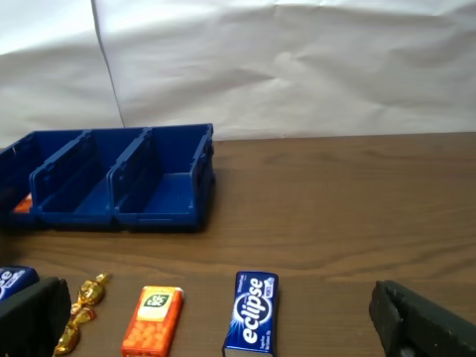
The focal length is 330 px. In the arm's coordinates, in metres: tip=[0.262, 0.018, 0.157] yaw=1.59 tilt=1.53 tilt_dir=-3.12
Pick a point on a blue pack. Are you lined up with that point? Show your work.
Blue pack: pixel (252, 323)
Going straight down, the gripper lands: below the picture
Gap right in the picture ≈ 0.007 m
Gap up in the picture ≈ 0.092 m
Picture right, in the arm's axes = (cos(yaw), sin(yaw)) = (cos(1.59), sin(1.59)) = (-0.019, 1.000)
Picture up, in the arm's axes = (-sin(yaw), cos(yaw)) = (-1.000, -0.019)
Move = gap right * picture right + gap up * picture up = 0.007 * (-0.019, 1.000) + 0.092 * (-1.000, -0.019) = (-0.092, 0.005) m
Target = tip + move = (0.262, 0.018) + (-0.092, 0.005) = (0.170, 0.023) m
Distance to move = sqrt((-0.092)^2 + 0.005^2) = 0.092 m
Lined up (within 0.02 m)? 0.092 >= 0.02, so no
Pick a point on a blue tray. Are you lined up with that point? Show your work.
Blue tray: pixel (113, 178)
Going straight down, the gripper lands: below the picture
Gap right in the picture ≈ -0.140 m
Gap up in the picture ≈ 0.251 m
Picture right, in the arm's axes = (cos(yaw), sin(yaw)) = (cos(1.59), sin(1.59)) = (-0.019, 1.000)
Picture up, in the arm's axes = (-sin(yaw), cos(yaw)) = (-1.000, -0.019)
Move = gap right * picture right + gap up * picture up = -0.140 * (-0.019, 1.000) + 0.251 * (-1.000, -0.019) = (-0.248, -0.145) m
Target = tip + move = (0.262, 0.018) + (-0.248, -0.145) = (0.014, -0.127) m
Distance to move = sqrt((-0.248)^2 + (-0.145)^2) = 0.287 m
Lined up (within 0.02 m)? 0.287 >= 0.02, so no
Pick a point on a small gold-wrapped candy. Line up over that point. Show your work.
Small gold-wrapped candy: pixel (91, 289)
Going straight down, the gripper lands: below the picture
Gap right in the picture ≈ -0.146 m
Gap up in the picture ≈ 0.146 m
Picture right, in the arm's axes = (cos(yaw), sin(yaw)) = (cos(1.59), sin(1.59)) = (-0.019, 1.000)
Picture up, in the arm's axes = (-sin(yaw), cos(yaw)) = (-1.000, -0.019)
Move = gap right * picture right + gap up * picture up = -0.146 * (-0.019, 1.000) + 0.146 * (-1.000, -0.019) = (-0.143, -0.149) m
Target = tip + move = (0.262, 0.018) + (-0.143, -0.149) = (0.119, -0.131) m
Distance to move = sqrt((-0.143)^2 + (-0.149)^2) = 0.207 m
Already lined up (within 0.02 m)? 0.207 >= 0.02, so no
